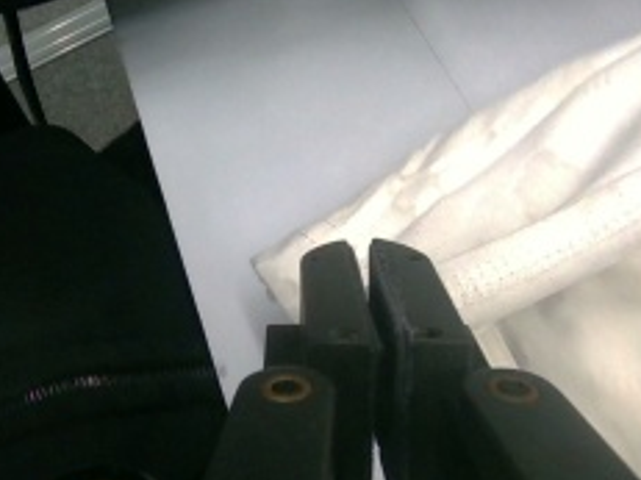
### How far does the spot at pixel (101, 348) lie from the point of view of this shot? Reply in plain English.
About 21.5 centimeters from the camera.

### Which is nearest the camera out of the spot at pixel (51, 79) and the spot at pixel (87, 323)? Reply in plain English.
The spot at pixel (87, 323) is closer to the camera.

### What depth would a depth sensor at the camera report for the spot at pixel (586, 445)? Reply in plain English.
Around 6.1 centimeters.

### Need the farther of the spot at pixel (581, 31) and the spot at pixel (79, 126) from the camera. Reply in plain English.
The spot at pixel (79, 126), by depth.

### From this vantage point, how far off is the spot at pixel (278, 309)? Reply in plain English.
It's roughly 18.5 centimeters from the lens.

